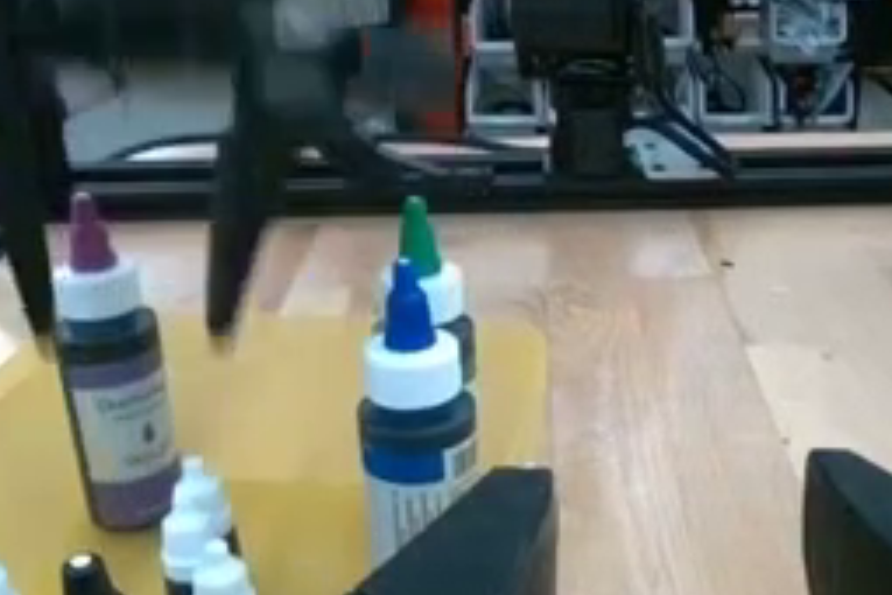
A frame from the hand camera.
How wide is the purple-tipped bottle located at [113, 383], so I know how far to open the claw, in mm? 32 millimeters
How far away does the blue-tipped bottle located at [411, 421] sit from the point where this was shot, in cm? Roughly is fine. 28 centimeters
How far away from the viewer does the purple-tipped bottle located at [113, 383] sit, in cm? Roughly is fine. 38 centimeters
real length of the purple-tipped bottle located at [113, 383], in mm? 119 millimeters
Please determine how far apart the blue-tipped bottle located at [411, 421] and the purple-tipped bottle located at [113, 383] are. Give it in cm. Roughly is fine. 15 centimeters
